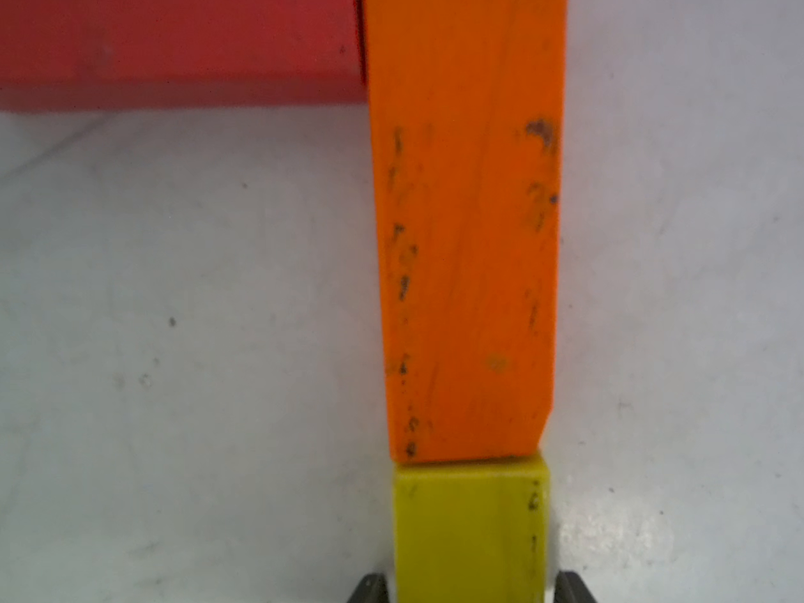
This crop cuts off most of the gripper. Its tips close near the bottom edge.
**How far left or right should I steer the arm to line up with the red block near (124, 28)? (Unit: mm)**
left: 42 mm

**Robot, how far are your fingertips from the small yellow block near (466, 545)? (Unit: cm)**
~2.6 cm

